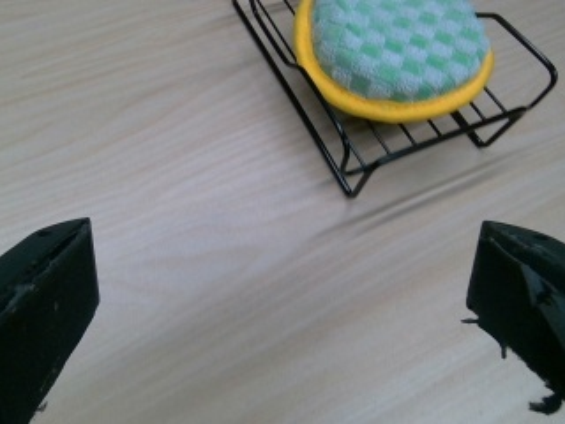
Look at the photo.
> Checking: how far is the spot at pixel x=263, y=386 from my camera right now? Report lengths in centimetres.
I'd estimate 19.5 cm.
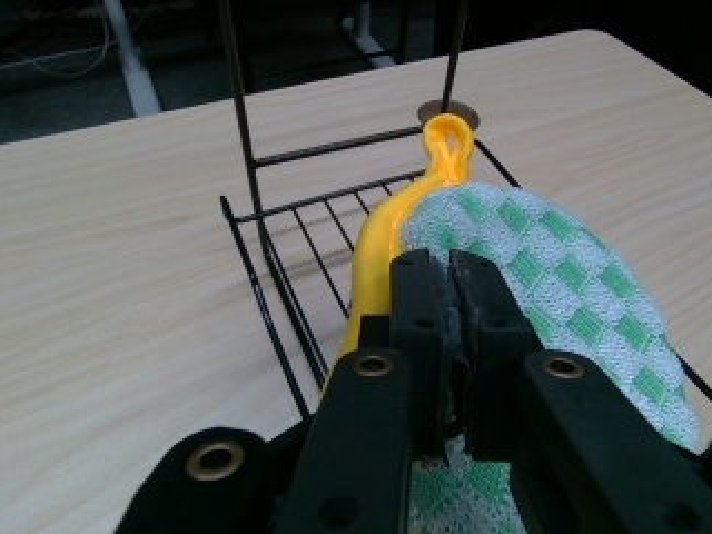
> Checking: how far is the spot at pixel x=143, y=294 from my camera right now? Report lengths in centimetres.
I'd estimate 26.6 cm.
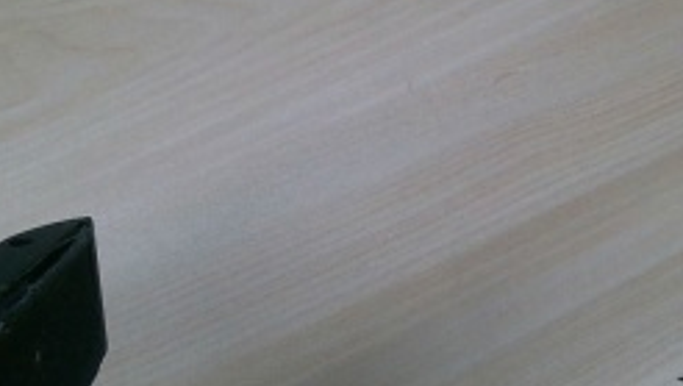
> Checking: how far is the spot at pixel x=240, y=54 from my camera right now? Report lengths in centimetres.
I'd estimate 19.0 cm.
